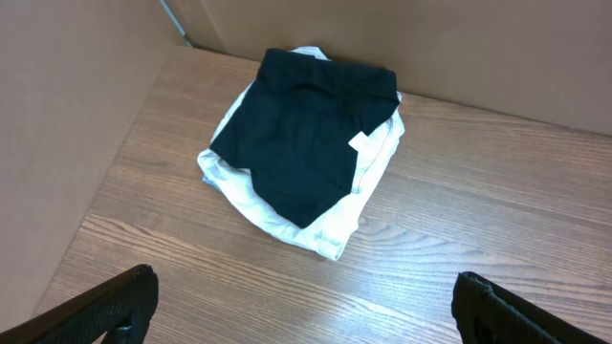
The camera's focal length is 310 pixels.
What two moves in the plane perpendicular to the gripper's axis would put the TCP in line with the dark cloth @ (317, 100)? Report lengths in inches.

right 0.6 inches, down 1.5 inches

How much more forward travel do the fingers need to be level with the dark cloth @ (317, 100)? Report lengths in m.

roughly 0.408 meters

